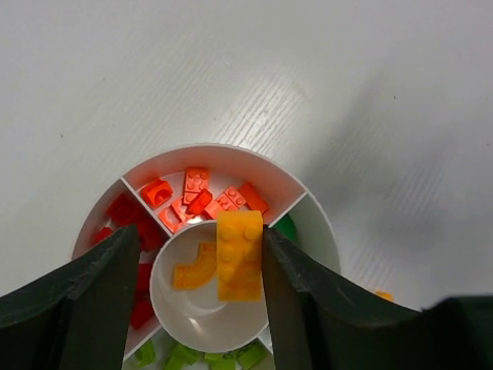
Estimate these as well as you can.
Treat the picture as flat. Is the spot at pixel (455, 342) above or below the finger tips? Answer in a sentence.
In the picture, the spot at pixel (455, 342) is below the finger tips.
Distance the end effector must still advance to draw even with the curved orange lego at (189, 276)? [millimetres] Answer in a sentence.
The curved orange lego at (189, 276) is 18 millimeters ahead.
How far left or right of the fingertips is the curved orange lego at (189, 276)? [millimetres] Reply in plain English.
For the curved orange lego at (189, 276): 7 millimeters to the left.
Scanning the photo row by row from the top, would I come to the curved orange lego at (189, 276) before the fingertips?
No.
